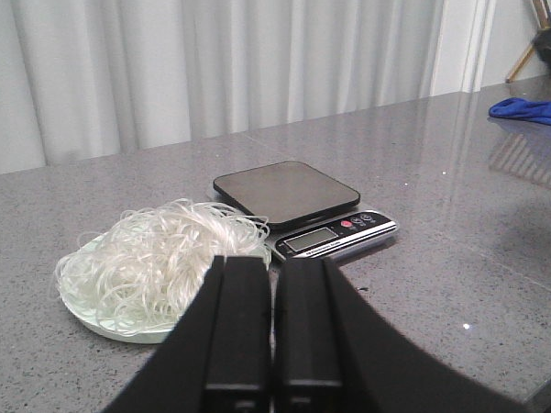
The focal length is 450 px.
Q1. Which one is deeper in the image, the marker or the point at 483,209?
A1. Not in the image

Q2. Distance from camera to the point at 115,273: does it exceed 8 inches? True or false?
A2. True

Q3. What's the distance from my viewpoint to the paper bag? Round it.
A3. Not in the image

